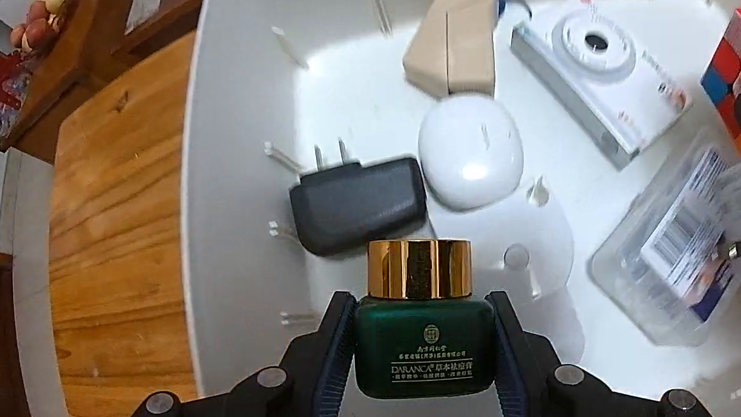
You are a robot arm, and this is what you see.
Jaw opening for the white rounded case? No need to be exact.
In reality, the white rounded case is 5 cm wide.
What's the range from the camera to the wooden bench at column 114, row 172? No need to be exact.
The photo places the wooden bench at a depth of 22 cm.
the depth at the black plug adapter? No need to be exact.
The z-distance from the camera to the black plug adapter is 16 cm.
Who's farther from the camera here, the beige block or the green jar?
Between the beige block and the green jar, the greater distance from the camera belongs to the beige block.
